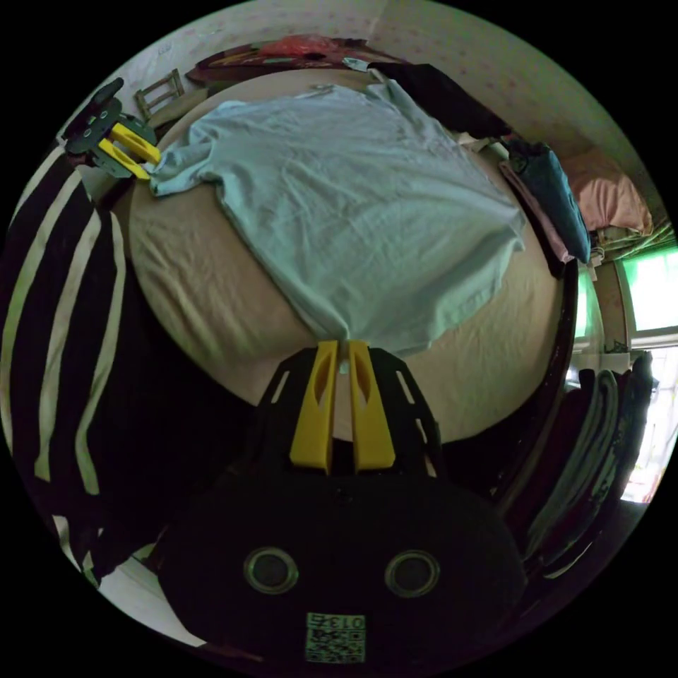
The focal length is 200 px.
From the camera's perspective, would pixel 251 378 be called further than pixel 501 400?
No

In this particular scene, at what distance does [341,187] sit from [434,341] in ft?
0.665

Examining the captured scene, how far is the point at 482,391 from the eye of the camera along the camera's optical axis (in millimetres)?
211

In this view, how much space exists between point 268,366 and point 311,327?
2.07 inches

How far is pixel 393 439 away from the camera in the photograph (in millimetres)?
65

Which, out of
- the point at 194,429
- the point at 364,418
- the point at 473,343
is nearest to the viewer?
the point at 364,418

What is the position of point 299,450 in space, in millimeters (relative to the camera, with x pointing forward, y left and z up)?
(61, 14, -35)

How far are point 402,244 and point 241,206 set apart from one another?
7.08 inches

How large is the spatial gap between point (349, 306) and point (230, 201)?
0.582ft

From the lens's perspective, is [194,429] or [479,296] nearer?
[194,429]

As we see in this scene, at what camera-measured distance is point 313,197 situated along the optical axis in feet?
0.590

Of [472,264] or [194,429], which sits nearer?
[194,429]

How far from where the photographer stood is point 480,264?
210 millimetres

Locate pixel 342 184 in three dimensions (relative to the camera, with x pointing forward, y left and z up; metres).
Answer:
(0.186, -0.002, 0.187)

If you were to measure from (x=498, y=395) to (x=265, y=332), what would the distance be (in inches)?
11.68

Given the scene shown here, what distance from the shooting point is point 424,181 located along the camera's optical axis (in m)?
0.210

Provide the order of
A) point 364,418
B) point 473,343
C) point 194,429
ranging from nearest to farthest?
point 364,418, point 194,429, point 473,343

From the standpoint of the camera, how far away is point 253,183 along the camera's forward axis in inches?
6.64

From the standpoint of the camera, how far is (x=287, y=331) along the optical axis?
0.174 metres

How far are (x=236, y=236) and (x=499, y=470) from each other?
46.4cm

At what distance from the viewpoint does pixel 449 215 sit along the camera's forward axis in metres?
0.213

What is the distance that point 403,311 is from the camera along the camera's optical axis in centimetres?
19.2

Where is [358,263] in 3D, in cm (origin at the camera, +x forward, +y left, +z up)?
(18.6, -1.7, 8.2)
